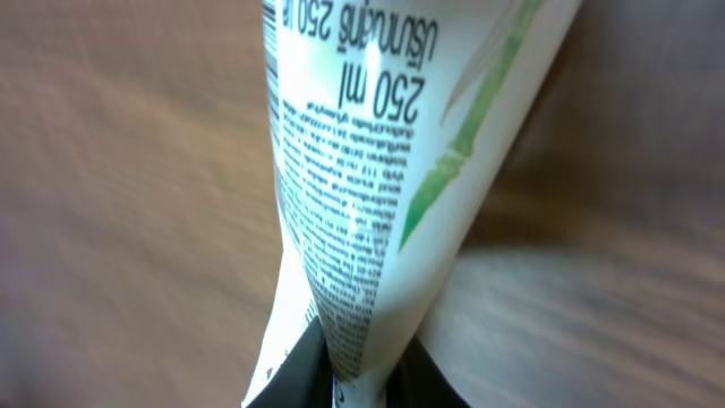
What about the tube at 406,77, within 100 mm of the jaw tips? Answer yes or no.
Yes.
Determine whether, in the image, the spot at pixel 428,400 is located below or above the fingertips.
Below.
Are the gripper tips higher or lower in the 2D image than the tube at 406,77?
Lower.
